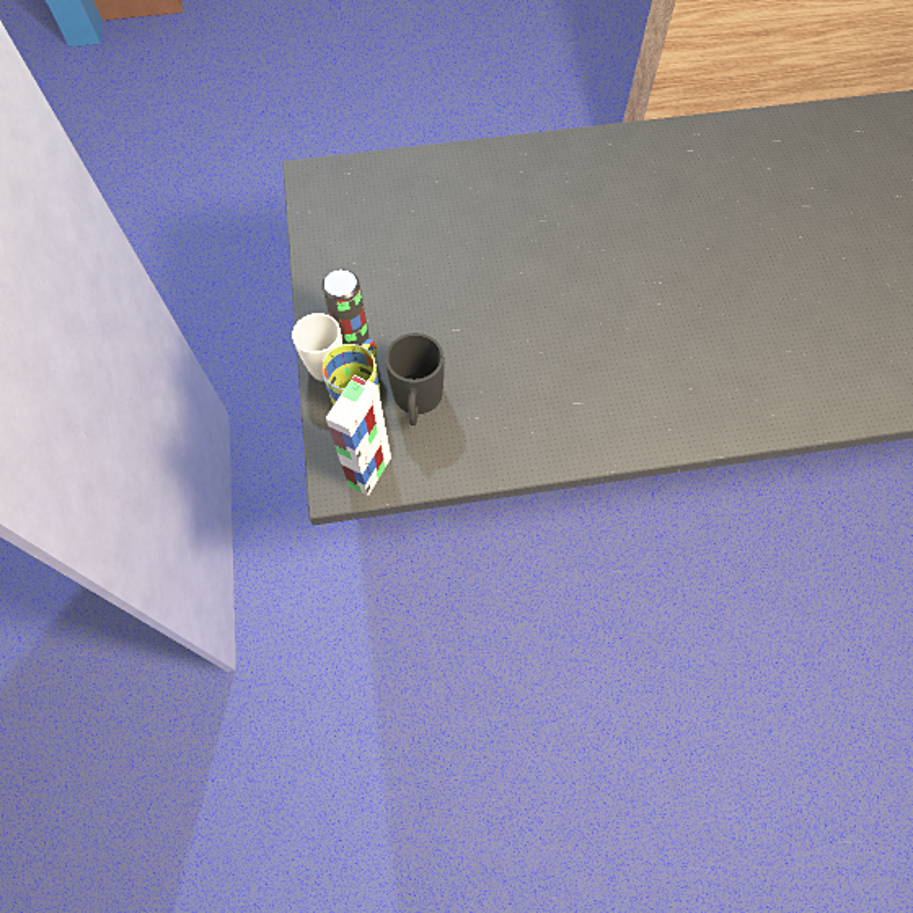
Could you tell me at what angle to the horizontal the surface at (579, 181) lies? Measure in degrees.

0°.

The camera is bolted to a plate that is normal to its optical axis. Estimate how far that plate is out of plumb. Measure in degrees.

64°.

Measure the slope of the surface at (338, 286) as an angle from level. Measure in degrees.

1°.

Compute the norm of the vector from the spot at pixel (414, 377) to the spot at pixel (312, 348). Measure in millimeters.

163 mm.

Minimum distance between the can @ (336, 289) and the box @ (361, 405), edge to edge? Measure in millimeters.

172 mm.

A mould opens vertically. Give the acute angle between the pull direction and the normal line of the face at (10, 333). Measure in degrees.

90°.

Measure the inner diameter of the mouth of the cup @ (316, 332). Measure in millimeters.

64 mm.

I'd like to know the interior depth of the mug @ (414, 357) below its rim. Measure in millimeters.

95 mm.

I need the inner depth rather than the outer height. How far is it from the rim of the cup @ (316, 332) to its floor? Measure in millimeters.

87 mm.

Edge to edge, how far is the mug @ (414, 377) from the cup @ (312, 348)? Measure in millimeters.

74 mm.

